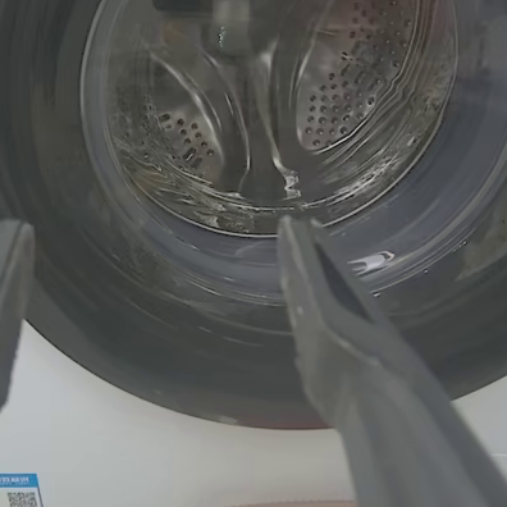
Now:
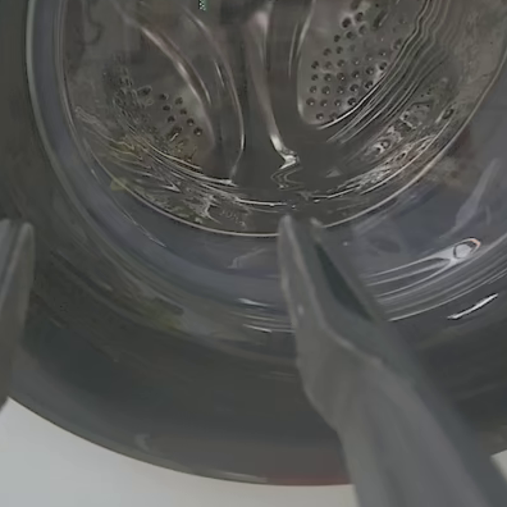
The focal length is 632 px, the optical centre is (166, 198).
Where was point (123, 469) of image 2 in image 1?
[139, 418]
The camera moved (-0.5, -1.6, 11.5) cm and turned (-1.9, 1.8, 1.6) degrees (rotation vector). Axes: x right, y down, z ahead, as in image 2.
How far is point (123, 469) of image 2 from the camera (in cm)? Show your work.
In image 1: (139, 418)
Lens distortion: small
Corrected for the turn = (139, 418) rotated by (1.9, -1.8, -1.6) degrees = (125, 396)
Shift in y = 396 - 469 = -73 px
Pixels from centre = 396 - 198 = 198 px
Depth = (focal length * move down - pixels from centre * move ahead) / shift = (632 * (-1.6) - 198 * 11.5) / (-73) = (-1011.2 - 2277) / (-73) = -3288.2 / (-73) = 45.0 cm
